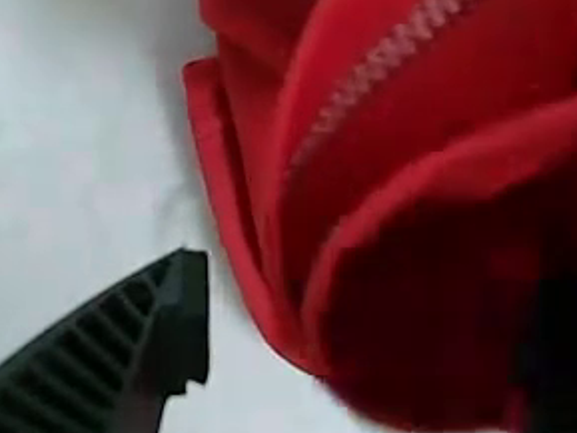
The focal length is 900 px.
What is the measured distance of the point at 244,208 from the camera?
0.210 meters

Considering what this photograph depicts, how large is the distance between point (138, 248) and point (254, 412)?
51 mm

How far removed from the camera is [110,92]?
0.204 m

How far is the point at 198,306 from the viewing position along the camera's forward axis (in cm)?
12.2

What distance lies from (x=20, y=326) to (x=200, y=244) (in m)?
0.046

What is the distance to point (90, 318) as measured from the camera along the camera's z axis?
0.115 metres

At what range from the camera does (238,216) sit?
21.0 cm

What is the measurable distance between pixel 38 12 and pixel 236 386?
0.332 ft

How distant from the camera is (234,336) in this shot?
0.223 metres

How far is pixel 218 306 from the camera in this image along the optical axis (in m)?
0.221

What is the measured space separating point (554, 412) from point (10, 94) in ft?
0.473

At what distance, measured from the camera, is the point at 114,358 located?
0.365 feet

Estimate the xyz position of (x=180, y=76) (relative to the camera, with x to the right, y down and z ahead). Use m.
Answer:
(-0.025, -0.032, 0.206)

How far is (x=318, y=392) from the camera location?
23.1 centimetres

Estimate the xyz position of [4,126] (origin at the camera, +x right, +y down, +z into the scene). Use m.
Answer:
(-0.064, -0.020, 0.200)

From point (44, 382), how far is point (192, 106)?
0.366ft

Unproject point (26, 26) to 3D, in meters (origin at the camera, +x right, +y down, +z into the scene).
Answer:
(-0.058, -0.042, 0.197)
